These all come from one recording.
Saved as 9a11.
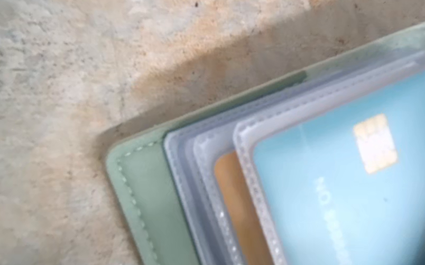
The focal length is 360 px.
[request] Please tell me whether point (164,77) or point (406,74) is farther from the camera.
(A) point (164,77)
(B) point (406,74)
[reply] (A) point (164,77)
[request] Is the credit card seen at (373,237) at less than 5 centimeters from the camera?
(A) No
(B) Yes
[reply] (A) No
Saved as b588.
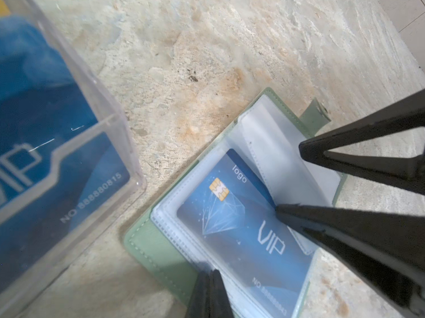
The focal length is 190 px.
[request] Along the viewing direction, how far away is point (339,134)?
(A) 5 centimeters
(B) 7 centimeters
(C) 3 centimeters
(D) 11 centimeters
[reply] (D) 11 centimeters
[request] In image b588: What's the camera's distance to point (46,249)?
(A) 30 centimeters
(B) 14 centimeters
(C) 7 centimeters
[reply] (C) 7 centimeters
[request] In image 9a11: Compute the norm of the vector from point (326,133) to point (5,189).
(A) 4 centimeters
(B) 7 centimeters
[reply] (B) 7 centimeters
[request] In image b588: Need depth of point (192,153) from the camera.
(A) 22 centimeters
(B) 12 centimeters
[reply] (B) 12 centimeters
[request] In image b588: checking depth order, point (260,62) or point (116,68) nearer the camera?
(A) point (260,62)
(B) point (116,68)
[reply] (B) point (116,68)
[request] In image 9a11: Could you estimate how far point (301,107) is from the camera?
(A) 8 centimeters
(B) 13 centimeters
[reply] (A) 8 centimeters
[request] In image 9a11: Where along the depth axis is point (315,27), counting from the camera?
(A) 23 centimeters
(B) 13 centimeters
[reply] (B) 13 centimeters
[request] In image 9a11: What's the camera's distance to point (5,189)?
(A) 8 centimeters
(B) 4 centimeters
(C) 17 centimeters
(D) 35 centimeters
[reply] (A) 8 centimeters
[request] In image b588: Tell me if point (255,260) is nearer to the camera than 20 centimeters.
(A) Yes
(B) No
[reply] (A) Yes
